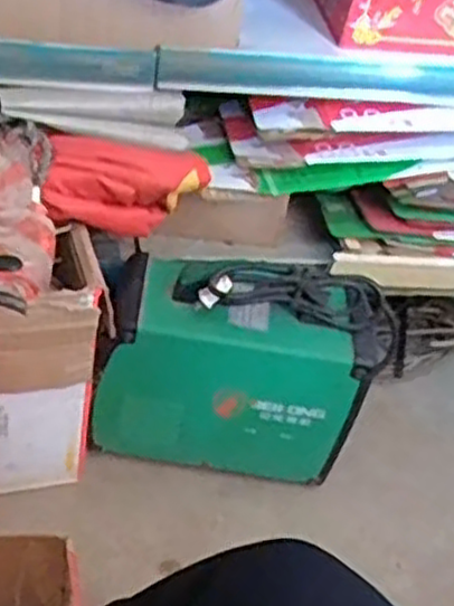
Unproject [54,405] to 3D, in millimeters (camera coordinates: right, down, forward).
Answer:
(-215, 128, 990)

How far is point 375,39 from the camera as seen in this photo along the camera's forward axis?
1160 mm

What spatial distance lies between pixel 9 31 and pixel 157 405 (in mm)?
503

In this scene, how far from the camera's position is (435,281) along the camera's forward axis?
1289 millimetres

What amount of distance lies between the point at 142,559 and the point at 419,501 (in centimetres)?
42.2

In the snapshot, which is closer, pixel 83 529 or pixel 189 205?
pixel 83 529

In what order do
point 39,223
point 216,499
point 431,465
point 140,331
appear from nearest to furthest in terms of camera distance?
point 39,223 → point 140,331 → point 216,499 → point 431,465

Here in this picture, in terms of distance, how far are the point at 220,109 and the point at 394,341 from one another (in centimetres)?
49.2

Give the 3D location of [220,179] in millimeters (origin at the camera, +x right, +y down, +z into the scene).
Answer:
(-11, -167, 1146)

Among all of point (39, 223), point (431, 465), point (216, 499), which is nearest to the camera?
point (39, 223)

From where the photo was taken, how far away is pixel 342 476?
118.7cm

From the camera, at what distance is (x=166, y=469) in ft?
3.78

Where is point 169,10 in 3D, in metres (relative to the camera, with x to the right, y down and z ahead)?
(-0.074, -0.358, 1.045)

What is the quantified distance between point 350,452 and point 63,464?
42.9 centimetres

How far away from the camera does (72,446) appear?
107.3 cm

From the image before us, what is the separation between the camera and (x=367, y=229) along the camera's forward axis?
1277mm

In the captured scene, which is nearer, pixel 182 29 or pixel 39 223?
pixel 39 223

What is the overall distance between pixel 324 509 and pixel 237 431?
0.17 m

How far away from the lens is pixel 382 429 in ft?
4.18

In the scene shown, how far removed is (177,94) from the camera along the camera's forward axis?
3.582 feet

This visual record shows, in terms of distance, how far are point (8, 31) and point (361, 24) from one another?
467 mm

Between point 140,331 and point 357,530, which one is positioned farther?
point 357,530

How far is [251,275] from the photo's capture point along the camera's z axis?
3.437 feet
